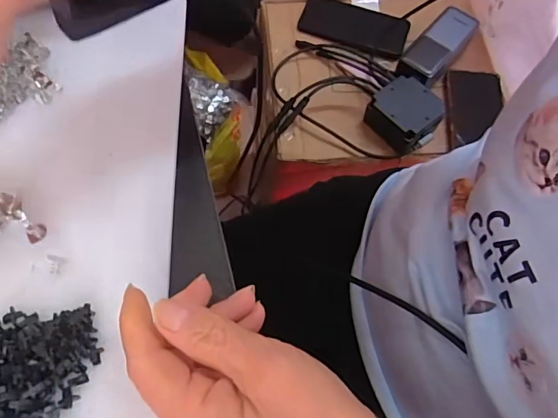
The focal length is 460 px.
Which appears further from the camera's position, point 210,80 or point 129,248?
point 210,80

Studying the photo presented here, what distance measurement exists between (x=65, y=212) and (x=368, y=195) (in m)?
0.348

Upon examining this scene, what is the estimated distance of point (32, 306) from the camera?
252mm

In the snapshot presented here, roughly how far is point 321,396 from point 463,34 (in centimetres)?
63.0

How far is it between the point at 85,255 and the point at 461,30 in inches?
24.54

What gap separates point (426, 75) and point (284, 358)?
1.776 ft

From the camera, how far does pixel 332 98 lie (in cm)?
66.8

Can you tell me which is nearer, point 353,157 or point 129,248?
point 129,248

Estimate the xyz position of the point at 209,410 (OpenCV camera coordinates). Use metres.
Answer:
(-0.028, 0.080, 0.184)

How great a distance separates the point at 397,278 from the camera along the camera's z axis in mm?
356

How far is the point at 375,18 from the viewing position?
723 mm

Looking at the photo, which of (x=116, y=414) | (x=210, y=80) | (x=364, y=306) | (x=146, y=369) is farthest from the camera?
(x=210, y=80)

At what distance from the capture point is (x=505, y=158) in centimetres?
27.1

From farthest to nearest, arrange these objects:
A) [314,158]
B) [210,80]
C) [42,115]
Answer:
[210,80] → [314,158] → [42,115]

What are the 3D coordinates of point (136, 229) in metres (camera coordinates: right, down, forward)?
(-0.088, 0.013, 0.278)

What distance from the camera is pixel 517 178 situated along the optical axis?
0.259 metres

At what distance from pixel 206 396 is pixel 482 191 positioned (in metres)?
0.203

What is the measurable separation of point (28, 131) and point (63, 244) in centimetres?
8.7

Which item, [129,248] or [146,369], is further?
[129,248]

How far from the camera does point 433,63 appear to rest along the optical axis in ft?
2.123

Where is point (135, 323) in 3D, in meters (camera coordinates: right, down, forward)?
(-0.067, 0.053, 0.212)

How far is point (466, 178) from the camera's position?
0.354 meters

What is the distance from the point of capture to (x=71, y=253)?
267mm
